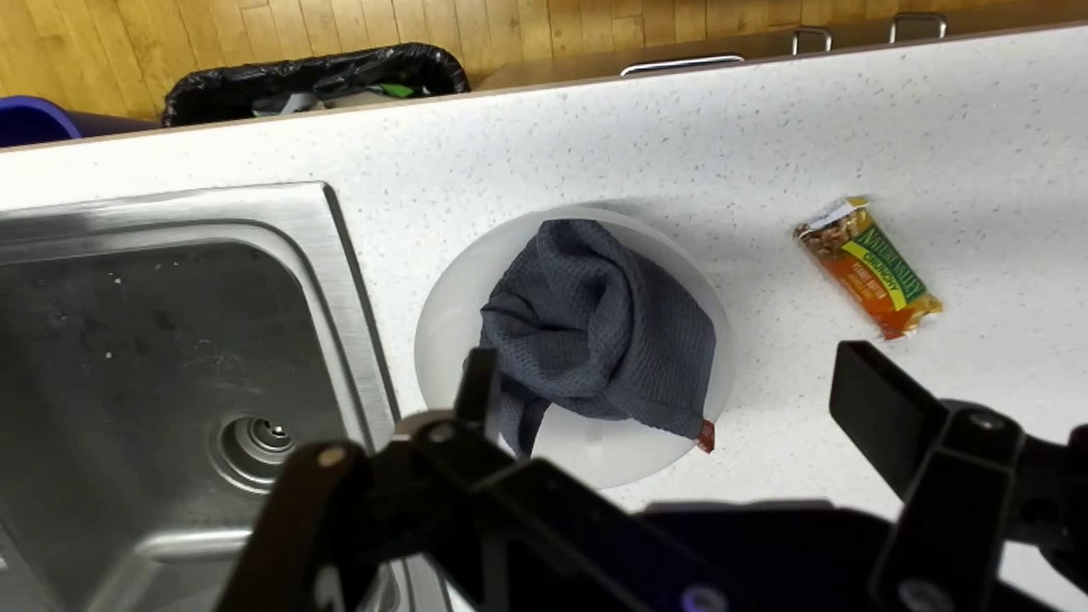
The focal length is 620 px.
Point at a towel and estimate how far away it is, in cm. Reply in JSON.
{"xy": [612, 331], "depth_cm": 37.0}
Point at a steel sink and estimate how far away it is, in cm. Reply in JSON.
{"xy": [171, 340], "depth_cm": 59.6}
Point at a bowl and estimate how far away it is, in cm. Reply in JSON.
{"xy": [586, 451], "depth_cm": 47.7}
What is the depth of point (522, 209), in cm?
43.6
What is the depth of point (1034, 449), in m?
0.117
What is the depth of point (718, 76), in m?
0.393
